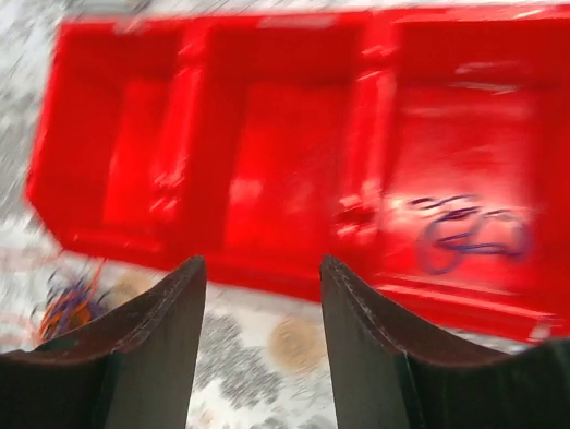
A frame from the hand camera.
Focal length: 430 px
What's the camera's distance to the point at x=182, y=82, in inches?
11 inches
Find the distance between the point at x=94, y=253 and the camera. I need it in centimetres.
33 centimetres
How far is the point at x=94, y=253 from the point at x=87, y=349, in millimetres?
291 millimetres
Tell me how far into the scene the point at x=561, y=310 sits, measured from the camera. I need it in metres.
0.23 metres
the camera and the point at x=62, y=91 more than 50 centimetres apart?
no
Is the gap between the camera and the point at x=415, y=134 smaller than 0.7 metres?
yes
